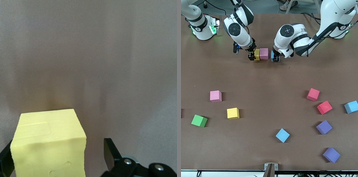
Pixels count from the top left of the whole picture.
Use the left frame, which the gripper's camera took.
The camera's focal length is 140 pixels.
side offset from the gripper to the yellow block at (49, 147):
left: 0.007m
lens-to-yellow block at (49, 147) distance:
0.109m
